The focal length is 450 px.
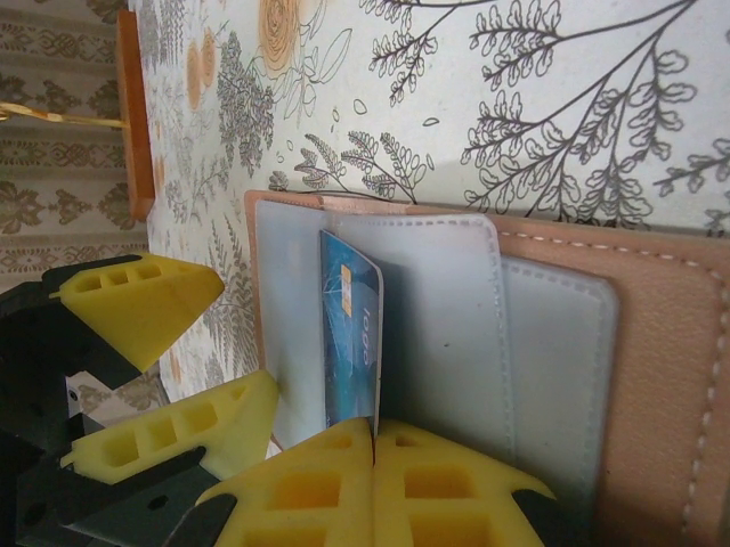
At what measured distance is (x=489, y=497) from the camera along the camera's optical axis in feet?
0.202

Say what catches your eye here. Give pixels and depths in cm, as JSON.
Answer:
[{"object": "blue card", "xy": [351, 343], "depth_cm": 11.2}, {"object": "card holder", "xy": [656, 343], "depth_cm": 5.6}]

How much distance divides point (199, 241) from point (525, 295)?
27.2 centimetres

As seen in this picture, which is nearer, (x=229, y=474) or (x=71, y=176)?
(x=229, y=474)

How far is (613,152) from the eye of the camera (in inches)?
2.37

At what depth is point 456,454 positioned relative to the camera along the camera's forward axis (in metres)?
0.074

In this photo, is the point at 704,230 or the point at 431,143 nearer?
the point at 704,230

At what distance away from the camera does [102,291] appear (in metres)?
0.186

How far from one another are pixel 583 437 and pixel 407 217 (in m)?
0.053

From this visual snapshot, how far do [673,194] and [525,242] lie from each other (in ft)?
0.071

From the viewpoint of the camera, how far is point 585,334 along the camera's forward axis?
0.210 ft

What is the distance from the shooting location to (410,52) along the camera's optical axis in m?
0.095

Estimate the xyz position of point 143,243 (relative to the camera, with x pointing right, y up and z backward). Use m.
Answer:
(-0.335, 0.044, -0.659)

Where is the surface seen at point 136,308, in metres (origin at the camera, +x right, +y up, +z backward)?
(-0.103, -0.016, -0.196)

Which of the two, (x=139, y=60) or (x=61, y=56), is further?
(x=61, y=56)

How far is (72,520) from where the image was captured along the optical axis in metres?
0.115

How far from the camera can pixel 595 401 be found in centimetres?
6.4

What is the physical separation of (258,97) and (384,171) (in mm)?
98
